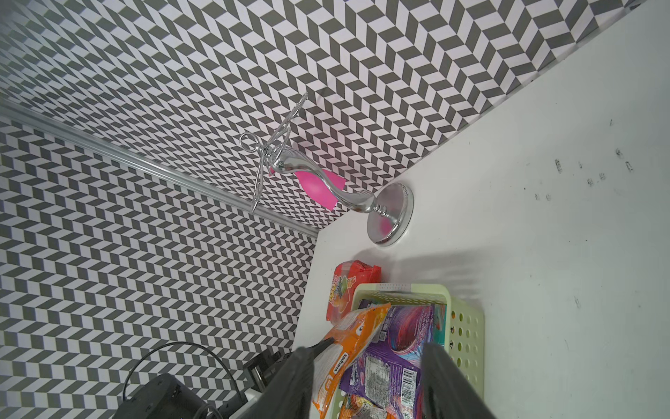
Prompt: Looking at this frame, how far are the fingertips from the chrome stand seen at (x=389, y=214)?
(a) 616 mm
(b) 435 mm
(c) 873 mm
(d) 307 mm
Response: b

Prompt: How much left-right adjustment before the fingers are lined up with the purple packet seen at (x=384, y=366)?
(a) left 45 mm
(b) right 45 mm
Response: b

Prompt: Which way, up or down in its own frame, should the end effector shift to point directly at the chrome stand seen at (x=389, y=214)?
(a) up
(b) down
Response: b

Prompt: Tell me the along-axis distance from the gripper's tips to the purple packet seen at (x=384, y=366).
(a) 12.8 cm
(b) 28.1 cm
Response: a

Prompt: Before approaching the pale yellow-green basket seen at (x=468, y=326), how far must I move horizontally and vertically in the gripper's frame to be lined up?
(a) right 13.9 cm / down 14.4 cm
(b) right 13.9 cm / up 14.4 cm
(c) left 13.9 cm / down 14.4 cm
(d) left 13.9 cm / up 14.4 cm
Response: a

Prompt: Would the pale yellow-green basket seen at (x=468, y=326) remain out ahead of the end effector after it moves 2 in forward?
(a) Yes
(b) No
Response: a

